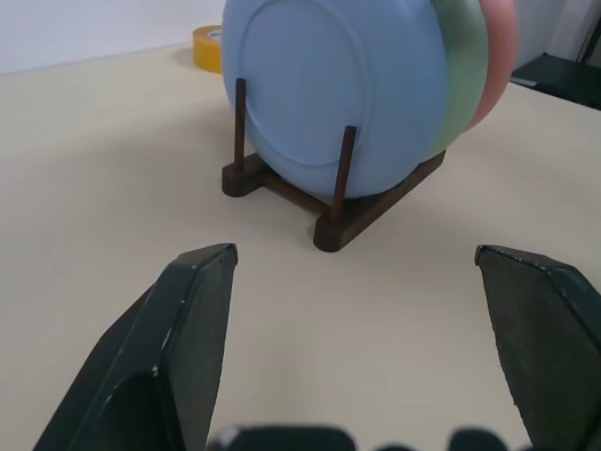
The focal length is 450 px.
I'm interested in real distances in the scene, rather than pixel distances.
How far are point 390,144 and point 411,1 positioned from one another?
0.080 meters

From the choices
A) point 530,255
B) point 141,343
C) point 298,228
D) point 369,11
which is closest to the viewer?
point 141,343

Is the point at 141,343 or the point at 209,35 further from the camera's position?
the point at 209,35

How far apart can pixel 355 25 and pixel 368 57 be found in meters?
0.018

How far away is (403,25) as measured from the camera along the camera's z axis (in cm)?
23.8

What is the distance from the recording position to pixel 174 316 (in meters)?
0.068

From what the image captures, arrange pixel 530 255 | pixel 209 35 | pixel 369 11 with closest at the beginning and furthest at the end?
1. pixel 530 255
2. pixel 369 11
3. pixel 209 35

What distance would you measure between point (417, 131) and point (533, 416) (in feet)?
0.702

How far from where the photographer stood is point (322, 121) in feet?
0.945

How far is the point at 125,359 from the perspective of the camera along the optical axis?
0.206 ft

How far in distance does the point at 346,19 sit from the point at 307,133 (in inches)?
3.09

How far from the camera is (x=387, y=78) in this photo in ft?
0.826

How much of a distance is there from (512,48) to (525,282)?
1.018ft

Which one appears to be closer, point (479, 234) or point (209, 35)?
point (479, 234)

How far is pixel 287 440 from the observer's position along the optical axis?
0.051 metres

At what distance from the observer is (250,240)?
0.321 m

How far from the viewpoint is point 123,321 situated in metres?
0.069

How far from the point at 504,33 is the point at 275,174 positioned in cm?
20.3

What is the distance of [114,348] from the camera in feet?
0.212

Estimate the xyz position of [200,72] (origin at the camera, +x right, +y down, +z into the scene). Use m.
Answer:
(-0.130, -0.200, 0.590)

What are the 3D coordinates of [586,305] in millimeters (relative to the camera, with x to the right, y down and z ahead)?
(45, 13, 68)

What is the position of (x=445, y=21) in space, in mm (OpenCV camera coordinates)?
(87, -123, 265)

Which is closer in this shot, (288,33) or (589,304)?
(589,304)
